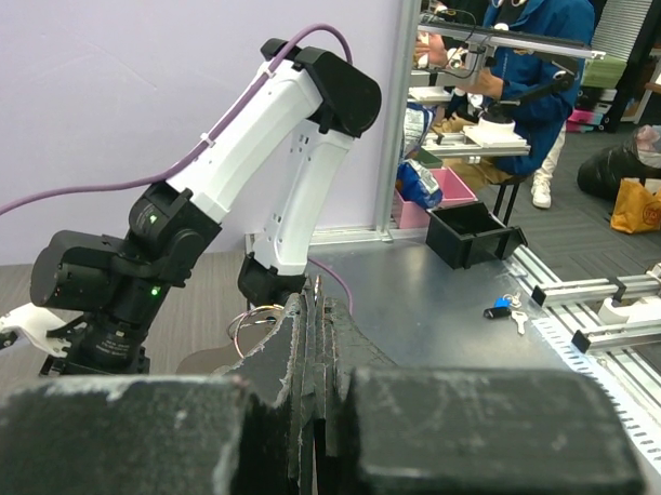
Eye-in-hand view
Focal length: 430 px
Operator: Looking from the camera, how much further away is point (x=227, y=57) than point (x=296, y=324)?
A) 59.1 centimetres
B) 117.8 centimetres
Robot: A
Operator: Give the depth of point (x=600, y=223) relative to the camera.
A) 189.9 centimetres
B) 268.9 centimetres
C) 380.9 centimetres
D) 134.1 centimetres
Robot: B
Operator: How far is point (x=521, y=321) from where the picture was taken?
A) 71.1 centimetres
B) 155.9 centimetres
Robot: A
